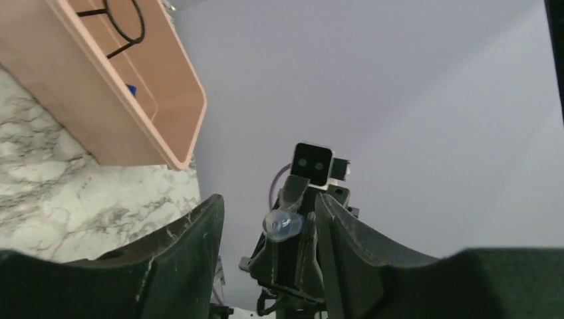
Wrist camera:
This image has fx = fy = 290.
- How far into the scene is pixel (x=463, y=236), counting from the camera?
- About 74.8 centimeters.
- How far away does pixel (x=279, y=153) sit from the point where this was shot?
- About 81.7 centimeters.
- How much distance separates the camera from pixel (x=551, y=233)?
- About 71.3 centimeters.
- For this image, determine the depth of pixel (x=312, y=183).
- About 30.4 centimeters.
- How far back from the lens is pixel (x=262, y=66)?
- About 81.8 centimeters.
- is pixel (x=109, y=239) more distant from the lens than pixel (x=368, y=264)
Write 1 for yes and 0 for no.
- 1
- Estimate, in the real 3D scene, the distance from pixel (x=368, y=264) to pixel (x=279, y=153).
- About 75.6 centimeters.
